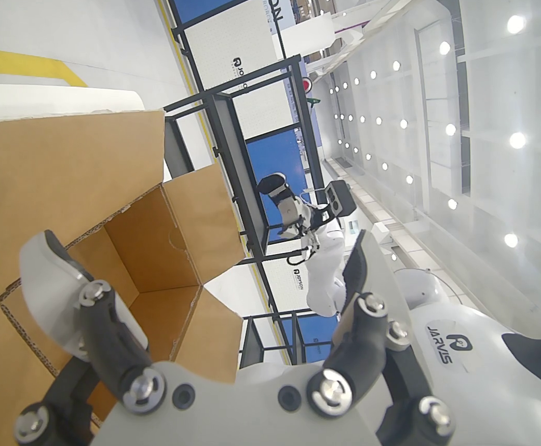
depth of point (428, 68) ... 4.36 m
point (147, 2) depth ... 2.12 m
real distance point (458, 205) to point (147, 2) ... 5.42 m
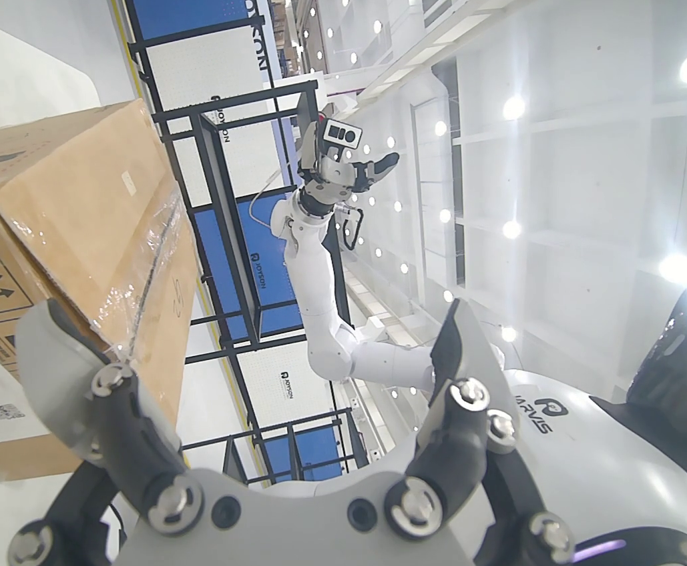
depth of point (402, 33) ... 4.42 m
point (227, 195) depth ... 1.12 m
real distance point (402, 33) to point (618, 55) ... 2.57 m
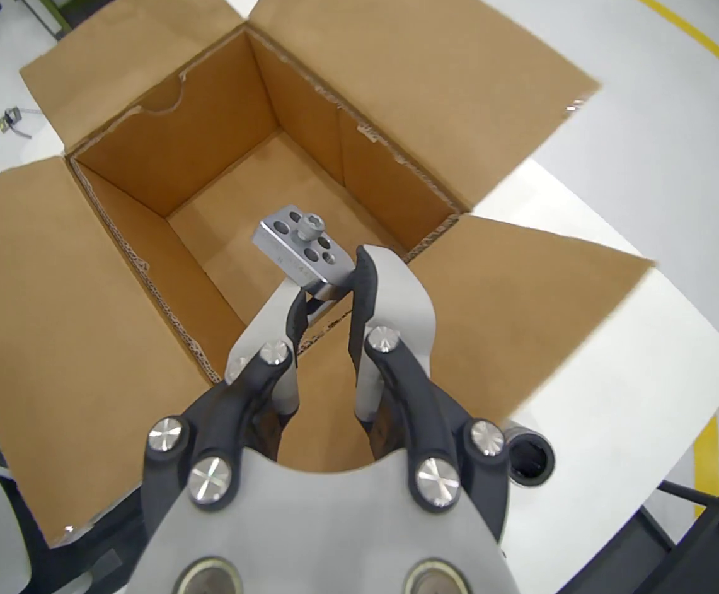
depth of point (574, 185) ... 1.07 m
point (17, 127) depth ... 1.12 m
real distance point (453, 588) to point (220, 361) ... 0.25 m
